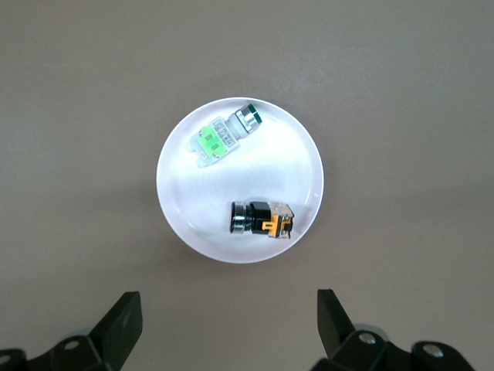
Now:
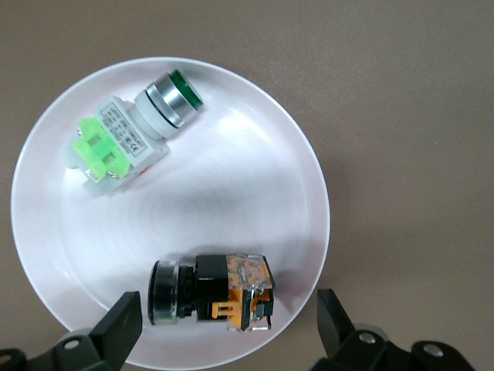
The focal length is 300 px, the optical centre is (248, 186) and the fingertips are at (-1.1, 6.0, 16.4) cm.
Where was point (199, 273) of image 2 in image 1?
[256, 207]
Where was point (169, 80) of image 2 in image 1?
[248, 109]
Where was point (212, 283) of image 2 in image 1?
[263, 212]
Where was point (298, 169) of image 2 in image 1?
[308, 159]
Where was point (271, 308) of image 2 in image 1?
[291, 227]
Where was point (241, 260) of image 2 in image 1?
[275, 205]
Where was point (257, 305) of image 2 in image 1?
[284, 225]
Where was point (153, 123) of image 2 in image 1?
[238, 130]
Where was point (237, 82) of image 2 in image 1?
[279, 111]
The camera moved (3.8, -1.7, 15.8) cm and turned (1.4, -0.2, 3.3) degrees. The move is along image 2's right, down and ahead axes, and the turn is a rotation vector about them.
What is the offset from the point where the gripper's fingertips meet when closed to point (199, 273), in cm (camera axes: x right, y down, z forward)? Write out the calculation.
Match in image 1: (256, 207)
Lens distortion: small
With the camera's turn undone = (256, 207) rotated by (-1.4, 0.2, -3.3) degrees = (258, 214)
Shift in x = 258 − 199 = 59 px
Pixels from centre = 258 − 248 = 10 px
Depth = (focal length × move right − pixels from centre × move ahead) ÷ shift = (300 × 3.8 − 10 × 15.8) ÷ 59 = (1140 − 158) ÷ 59 = 982 ÷ 59 = 16.6 cm
Right of the camera = (x − centre x) × depth ÷ focal length = (199 − 248) × 16.6 ÷ 300 = -2.7 cm
Down from the camera = (y − centre y) × depth ÷ focal length = (273 − 186) × 16.6 ÷ 300 = 4.8 cm
From the fingertips = (right, down, depth) − fingertips = (-2.7, 4.8, 16.6) − (-1.1, 6.0, 16.4) = (-1.6, -1.2, 0.2) cm
Between the fingers? maybe
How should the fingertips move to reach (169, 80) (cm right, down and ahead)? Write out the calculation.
Match in image 1: (248, 109)
Lens distortion: small
With the camera's turn undone = (248, 109) rotated by (-1.4, 0.2, -3.3) degrees = (245, 117)
Shift in x = 245 − 169 = 76 px
Pixels from centre = 245 − 248 = -3 px
Depth = (focal length × move right − pixels from centre × move ahead) ÷ shift = (300 × 3.8 − (-3) × 15.8) ÷ 76 = (1140 − (-47.4)) ÷ 76 = 1187.4 ÷ 76 = 15.6 cm
Right of the camera = (x − centre x) × depth ÷ focal length = (169 − 248) × 15.6 ÷ 300 = -4.1 cm
Down from the camera = (y − centre y) × depth ÷ focal length = (80 − 186) × 15.6 ÷ 300 = -5.5 cm
From the fingertips = (right, down, depth) − fingertips = (-4.1, -5.5, 15.6) − (-1.1, 6.0, 16.4) = (-3.0, -11.5, -0.8) cm
Between the fingers? no
